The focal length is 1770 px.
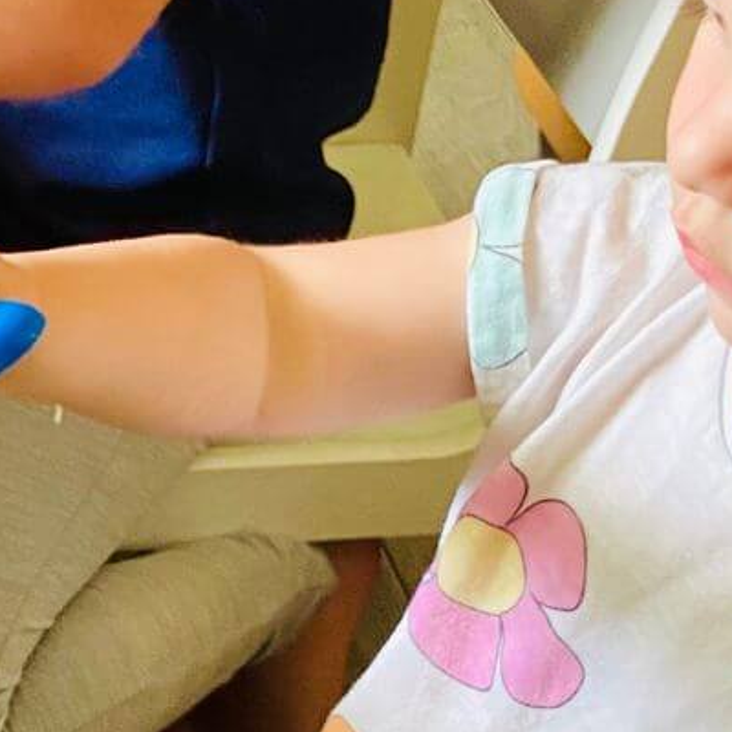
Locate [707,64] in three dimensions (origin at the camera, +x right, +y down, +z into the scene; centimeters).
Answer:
(10, -9, 55)

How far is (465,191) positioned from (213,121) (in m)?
0.85

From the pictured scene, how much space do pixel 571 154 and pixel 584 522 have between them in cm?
62

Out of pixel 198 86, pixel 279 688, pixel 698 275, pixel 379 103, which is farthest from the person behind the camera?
pixel 379 103

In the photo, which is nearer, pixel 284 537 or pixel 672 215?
pixel 672 215

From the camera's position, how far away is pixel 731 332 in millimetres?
582

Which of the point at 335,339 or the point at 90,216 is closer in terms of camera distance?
the point at 335,339

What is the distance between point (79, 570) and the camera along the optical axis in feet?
3.15

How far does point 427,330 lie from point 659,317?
9 cm

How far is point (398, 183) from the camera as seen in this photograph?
1.36 metres

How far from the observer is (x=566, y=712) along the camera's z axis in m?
0.70

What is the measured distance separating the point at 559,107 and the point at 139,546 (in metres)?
0.45

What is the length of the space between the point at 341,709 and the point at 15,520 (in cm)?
26

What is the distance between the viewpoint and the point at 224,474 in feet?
3.42

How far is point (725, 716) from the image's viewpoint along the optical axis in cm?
67

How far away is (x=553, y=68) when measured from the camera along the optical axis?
43.2 inches

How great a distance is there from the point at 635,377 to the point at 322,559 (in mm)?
429

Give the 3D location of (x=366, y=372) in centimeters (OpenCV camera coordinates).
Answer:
(0, 0, 73)

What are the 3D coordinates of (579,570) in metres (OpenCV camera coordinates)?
(0.08, 0.08, 0.70)

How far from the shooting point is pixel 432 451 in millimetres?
1115

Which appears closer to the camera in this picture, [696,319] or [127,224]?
[696,319]

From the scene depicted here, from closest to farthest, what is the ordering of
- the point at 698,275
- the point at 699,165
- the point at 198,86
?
the point at 699,165
the point at 698,275
the point at 198,86

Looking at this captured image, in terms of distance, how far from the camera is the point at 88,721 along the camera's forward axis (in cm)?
94
